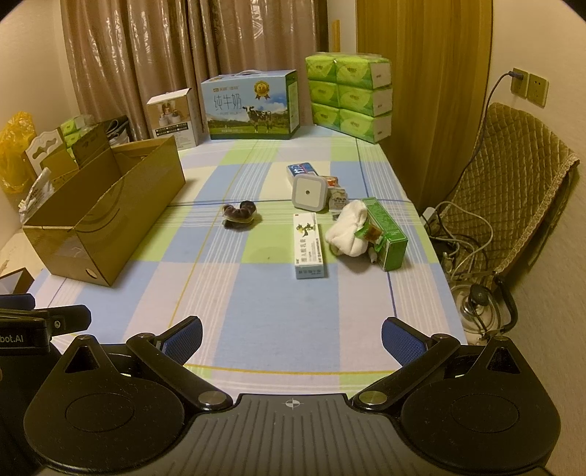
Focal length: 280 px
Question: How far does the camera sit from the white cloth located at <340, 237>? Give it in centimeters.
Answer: I'd say 38 centimeters.

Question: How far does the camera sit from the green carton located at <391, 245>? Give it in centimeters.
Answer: I'd say 36 centimeters.

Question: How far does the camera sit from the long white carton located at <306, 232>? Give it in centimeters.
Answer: I'd say 43 centimeters.

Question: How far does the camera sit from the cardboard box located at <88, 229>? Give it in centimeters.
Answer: I'd say 34 centimeters.

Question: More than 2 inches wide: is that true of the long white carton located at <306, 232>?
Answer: Nope.

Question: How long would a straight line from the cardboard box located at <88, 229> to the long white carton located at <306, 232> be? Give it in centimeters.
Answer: I get 35 centimeters.

